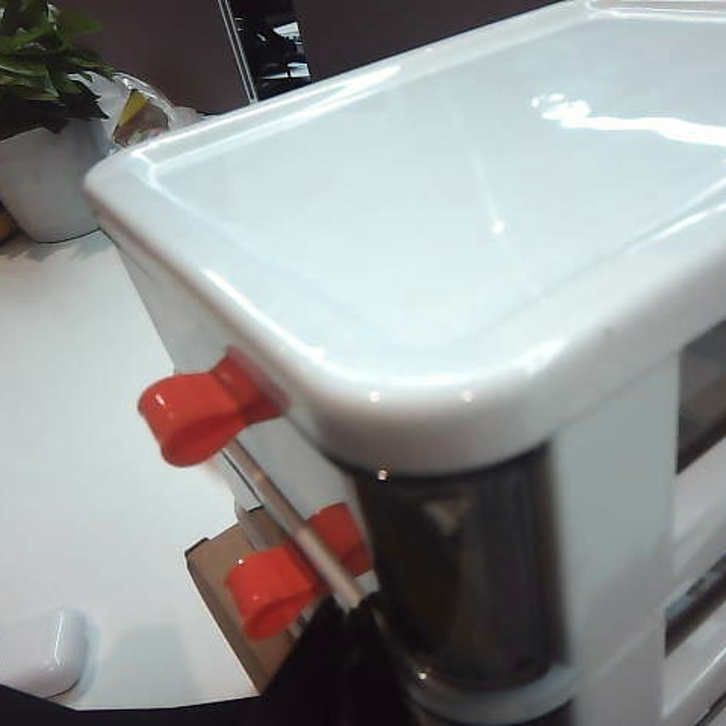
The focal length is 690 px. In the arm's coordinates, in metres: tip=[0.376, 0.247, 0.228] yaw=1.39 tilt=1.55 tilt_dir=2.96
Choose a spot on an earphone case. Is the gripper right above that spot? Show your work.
Earphone case: at (43, 652)
Going straight down, the gripper lands at: (348, 628)
Gap right in the picture ~ -0.196 m
Gap up in the picture ~ 0.138 m (measured parallel to the ground, though from here the point appears below the landing spot)
Picture right, in the arm's axes = (cos(yaw), sin(yaw)) = (cos(1.39), sin(1.39)) = (0.180, 0.984)
Picture up, in the arm's axes = (-sin(yaw), cos(yaw)) = (-0.984, 0.180)
Move = gap right * picture right + gap up * picture up = -0.196 * (0.180, 0.984) + 0.138 * (-0.984, 0.180) = (-0.171, -0.168) m
Goal = tip + move = (0.376, 0.247) + (-0.171, -0.168) = (0.205, 0.079) m
Distance to move = sqrt((-0.171)**2 + (-0.168)**2) = 0.240 m
Lined up (within 0.02 m)? 0.240 >= 0.02, so no
